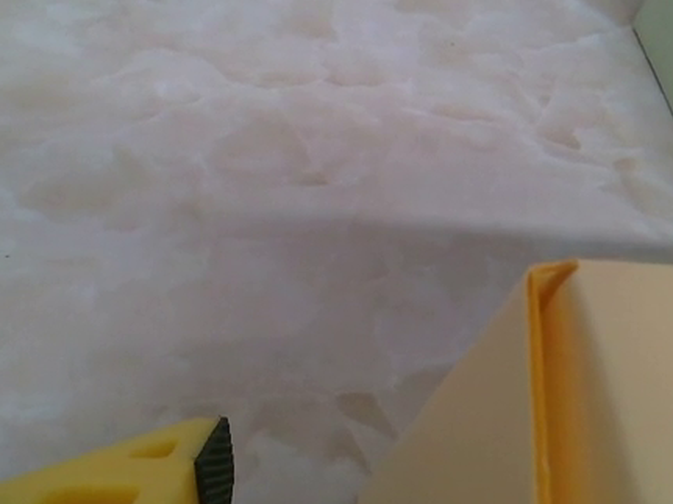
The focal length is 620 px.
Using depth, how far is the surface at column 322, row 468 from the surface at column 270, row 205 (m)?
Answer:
0.07 m.
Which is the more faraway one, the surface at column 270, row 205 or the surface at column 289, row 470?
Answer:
The surface at column 270, row 205.
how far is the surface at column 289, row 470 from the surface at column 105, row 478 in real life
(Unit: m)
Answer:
0.07 m.
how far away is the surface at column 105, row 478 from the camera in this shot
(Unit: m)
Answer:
0.07 m.
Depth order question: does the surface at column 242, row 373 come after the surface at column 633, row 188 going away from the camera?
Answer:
No.
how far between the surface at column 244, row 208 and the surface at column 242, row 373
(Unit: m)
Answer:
0.05 m.
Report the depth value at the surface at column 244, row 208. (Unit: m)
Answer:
0.18 m.
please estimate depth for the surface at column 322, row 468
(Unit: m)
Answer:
0.14 m.
